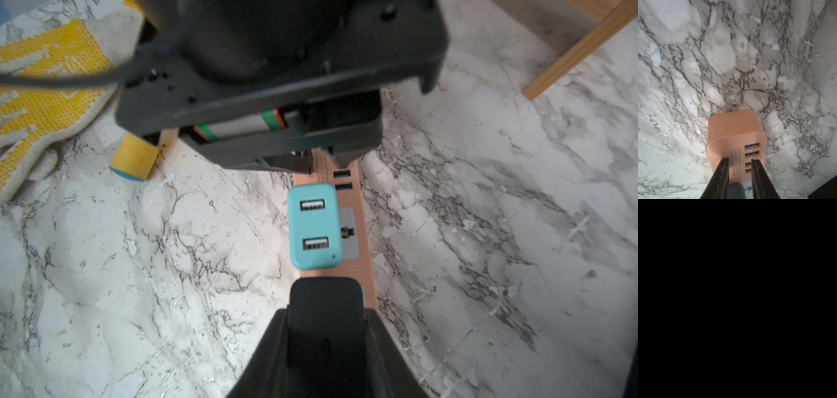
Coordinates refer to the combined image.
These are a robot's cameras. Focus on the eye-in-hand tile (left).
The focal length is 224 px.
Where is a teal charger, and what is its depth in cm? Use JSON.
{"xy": [314, 226], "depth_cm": 10.8}
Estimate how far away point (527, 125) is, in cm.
20.9
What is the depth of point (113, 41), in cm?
22.9
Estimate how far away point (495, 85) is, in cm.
22.2
